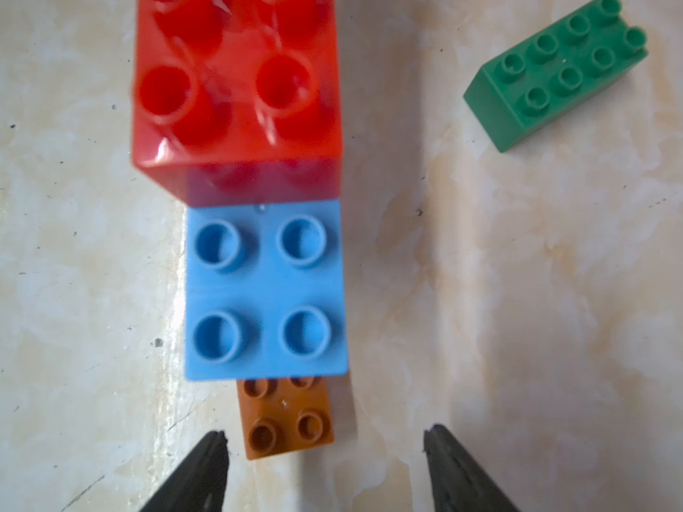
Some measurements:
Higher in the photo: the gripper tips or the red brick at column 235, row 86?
In the photo, the red brick at column 235, row 86 appears higher than the gripper tips.
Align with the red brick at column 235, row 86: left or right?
From what I can see, left.
